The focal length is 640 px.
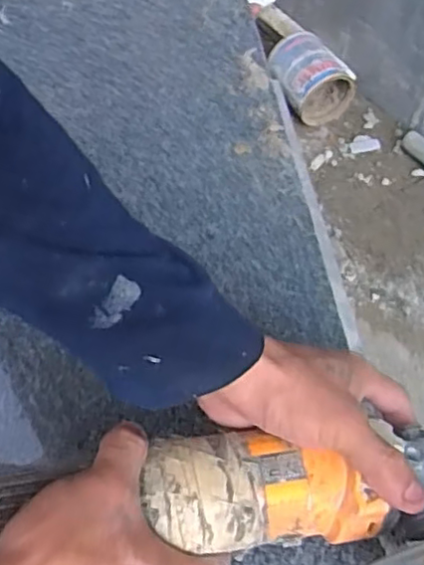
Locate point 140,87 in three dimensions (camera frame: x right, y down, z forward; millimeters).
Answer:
(-71, -196, 633)

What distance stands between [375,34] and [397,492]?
2.691ft

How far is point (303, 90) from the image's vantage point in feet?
3.260

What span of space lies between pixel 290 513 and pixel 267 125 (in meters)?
0.369

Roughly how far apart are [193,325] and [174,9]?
1.593 feet

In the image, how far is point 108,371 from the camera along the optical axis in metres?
0.337

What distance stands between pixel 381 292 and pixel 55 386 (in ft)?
1.798

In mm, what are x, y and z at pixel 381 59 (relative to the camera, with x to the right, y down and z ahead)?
(267, -352, 993)

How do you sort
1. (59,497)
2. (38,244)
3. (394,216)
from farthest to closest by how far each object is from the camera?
(394,216) > (59,497) > (38,244)

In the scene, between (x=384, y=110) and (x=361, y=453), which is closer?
(x=361, y=453)

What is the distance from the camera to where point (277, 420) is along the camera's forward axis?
13.46 inches

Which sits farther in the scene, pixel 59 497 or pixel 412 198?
pixel 412 198

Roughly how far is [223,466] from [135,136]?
0.355 metres

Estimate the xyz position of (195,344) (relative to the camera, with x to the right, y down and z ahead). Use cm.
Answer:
(-0.8, 3.1, 32.0)

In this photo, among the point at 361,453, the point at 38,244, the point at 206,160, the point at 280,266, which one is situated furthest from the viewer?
the point at 206,160

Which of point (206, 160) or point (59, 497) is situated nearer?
point (59, 497)

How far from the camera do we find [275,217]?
54.8 cm

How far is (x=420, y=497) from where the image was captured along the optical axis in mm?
333

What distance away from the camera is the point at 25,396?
0.483 m

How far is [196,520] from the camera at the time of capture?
33.2 cm

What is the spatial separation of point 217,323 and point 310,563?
0.196 m

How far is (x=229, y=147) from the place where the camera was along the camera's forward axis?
58.6cm

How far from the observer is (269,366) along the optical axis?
33.8cm
